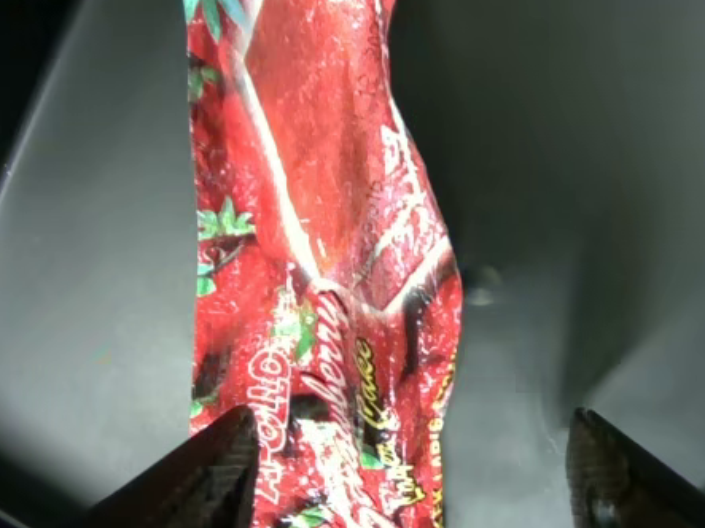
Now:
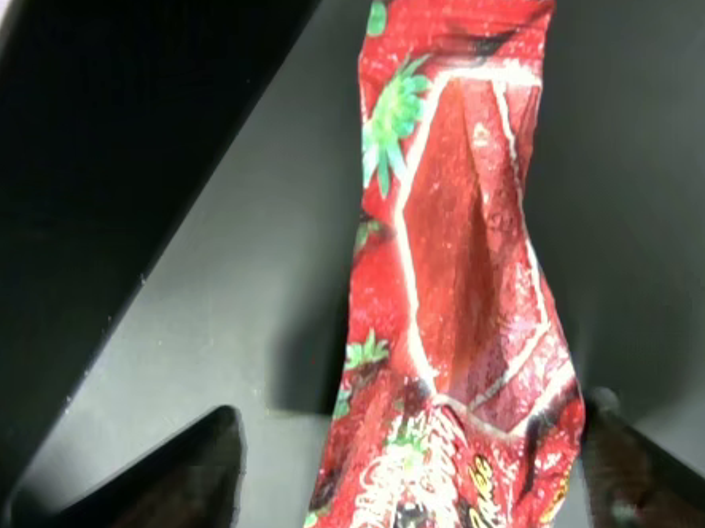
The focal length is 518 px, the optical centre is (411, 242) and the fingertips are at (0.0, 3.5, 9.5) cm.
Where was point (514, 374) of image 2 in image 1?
[385, 247]
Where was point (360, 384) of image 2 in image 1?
[223, 258]
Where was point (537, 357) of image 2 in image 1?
[410, 230]
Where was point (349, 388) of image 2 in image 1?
[209, 262]
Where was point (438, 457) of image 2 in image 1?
[326, 345]
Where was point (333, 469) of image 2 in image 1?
[210, 354]
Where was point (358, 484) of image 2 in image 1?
[248, 375]
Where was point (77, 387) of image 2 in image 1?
out of view
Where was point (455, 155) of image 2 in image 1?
[313, 8]
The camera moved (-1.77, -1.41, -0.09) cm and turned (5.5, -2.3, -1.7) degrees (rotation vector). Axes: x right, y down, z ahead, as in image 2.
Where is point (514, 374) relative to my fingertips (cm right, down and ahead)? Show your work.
Match in image 1: (385, 247)
Lens distortion: small
With the camera's turn undone = (385, 247) rotated by (-5.5, 2.3, 1.7) degrees = (405, 296)
Disparity in x = 405 - 514 = -109 px
Pixels from centre = 405 - 411 = -6 px
Depth = (focal length · move right - pixels from centre · move ahead) / disparity = (518 · (-1.77) - (-6) · (-0.09)) / (-109) = (-916.86 - 0.54) / (-109) = -917.4 / (-109) = 8.4 cm
Right of the camera = (x - centre x) · depth / focal length = (514 - 411) · 8.4 / 518 = 1.7 cm
Down from the camera = (y - centre y) · depth / focal length = (374 - 242) · 8.4 / 518 = 2.1 cm
Offset = (right, down, depth) - fingertips = (1.7, 2.1, 8.4) - (0.0, 3.5, 9.5) = (1.7, -1.4, -1.1) cm
Between the fingers? maybe
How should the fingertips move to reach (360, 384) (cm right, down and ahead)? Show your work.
Match in image 1: (223, 258)
Lens distortion: small
With the camera's turn undone = (223, 258) rotated by (-5.5, 2.3, 1.7) degrees = (244, 302)
Disparity in x = 244 - 360 = -116 px
Pixels from centre = 244 - 411 = -167 px
Depth = (focal length · move right - pixels from centre · move ahead) / disparity = (518 · (-1.77) - (-167) · (-0.09)) / (-116) = (-916.86 - 15.03) / (-116) = -931.89 / (-116) = 8.0 cm
Right of the camera = (x - centre x) · depth / focal length = (360 - 411) · 8.0 / 518 = -0.8 cm
Down from the camera = (y - centre y) · depth / focal length = (384 - 242) · 8.0 / 518 = 2.2 cm
Offset = (right, down, depth) - fingertips = (-0.8, 2.2, 8.0) - (0.0, 3.5, 9.5) = (-0.8, -1.3, -1.5) cm
Between the fingers? maybe
